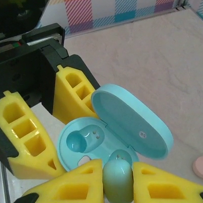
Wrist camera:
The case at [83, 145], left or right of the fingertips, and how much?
Left by 2.3cm.
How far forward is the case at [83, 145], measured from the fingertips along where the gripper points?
3.6cm.
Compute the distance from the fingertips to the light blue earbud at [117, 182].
1.1cm.
